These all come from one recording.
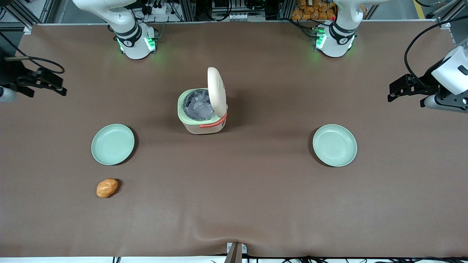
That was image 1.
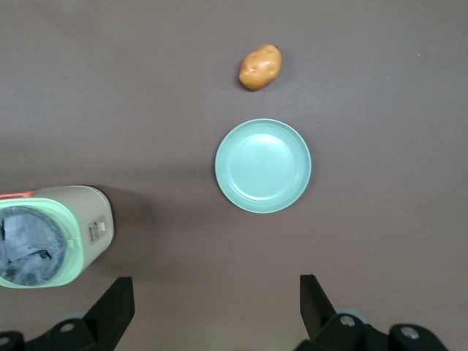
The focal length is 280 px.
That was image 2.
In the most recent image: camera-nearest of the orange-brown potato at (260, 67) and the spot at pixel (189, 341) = orange-brown potato at (260, 67)
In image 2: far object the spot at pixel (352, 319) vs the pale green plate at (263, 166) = pale green plate at (263, 166)
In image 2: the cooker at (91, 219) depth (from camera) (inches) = 20.7
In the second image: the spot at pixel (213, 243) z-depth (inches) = 25.2
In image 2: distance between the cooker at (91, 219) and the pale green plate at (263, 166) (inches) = 13.9
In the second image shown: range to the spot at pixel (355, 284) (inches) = 25.5
